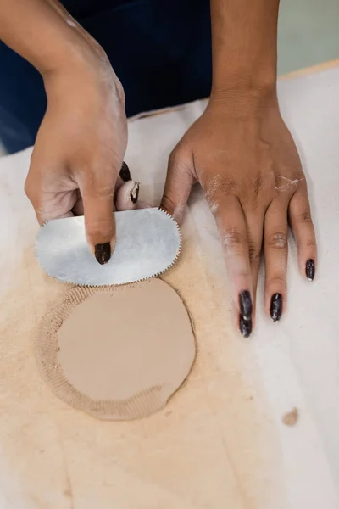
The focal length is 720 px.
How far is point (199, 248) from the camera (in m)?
0.506
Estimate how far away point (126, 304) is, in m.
0.472
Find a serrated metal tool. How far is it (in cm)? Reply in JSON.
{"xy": [127, 256], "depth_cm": 48.2}
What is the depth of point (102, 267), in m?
0.482
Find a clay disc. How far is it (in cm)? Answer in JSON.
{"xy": [117, 348], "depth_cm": 45.6}
